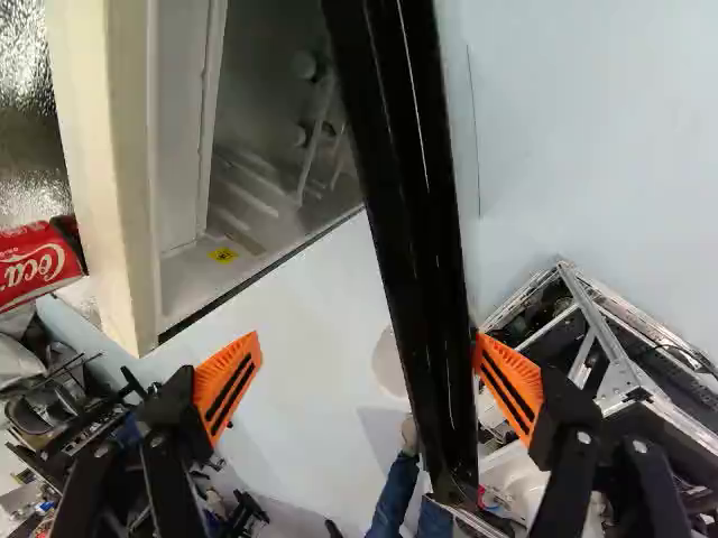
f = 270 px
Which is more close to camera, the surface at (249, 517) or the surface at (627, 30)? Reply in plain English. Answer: The surface at (627, 30).
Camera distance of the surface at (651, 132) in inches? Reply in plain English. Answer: Roughly 24.5 in from the viewpoint.
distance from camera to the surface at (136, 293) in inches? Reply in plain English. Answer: 9.0 in from the camera.
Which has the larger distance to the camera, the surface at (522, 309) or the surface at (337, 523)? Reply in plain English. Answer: Farther: the surface at (337, 523)
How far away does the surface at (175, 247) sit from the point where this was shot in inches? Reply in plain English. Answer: 13.4 in or so.
